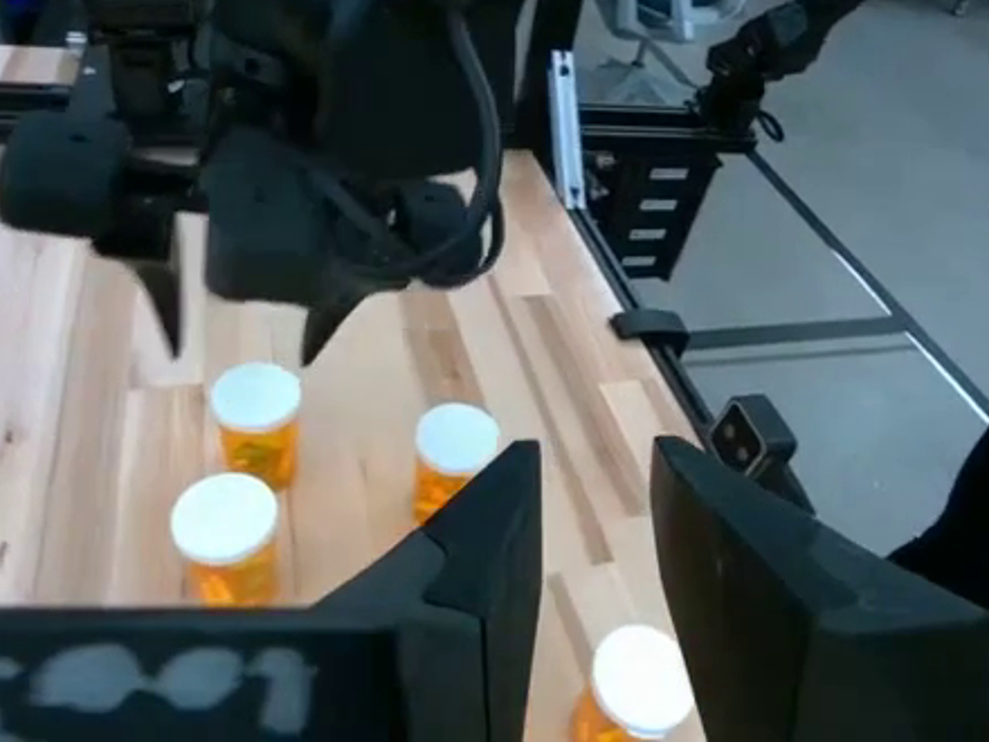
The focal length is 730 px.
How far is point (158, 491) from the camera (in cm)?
40.4
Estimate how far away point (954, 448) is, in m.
1.826
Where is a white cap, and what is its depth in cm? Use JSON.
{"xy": [225, 509], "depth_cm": 33.2}
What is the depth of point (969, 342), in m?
2.184
